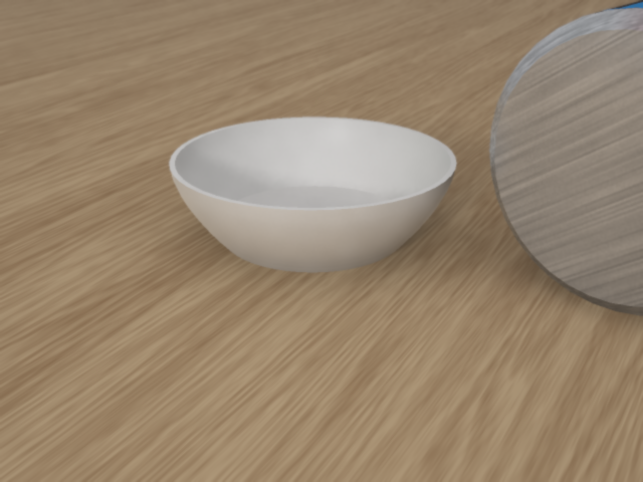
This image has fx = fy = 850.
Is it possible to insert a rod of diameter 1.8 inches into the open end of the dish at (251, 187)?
yes
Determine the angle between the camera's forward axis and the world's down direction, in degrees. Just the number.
66
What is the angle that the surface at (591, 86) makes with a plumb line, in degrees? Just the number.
0
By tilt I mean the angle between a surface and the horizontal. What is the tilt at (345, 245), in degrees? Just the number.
58
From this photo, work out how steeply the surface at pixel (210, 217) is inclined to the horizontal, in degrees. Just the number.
65
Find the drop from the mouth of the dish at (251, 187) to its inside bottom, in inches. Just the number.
0.8
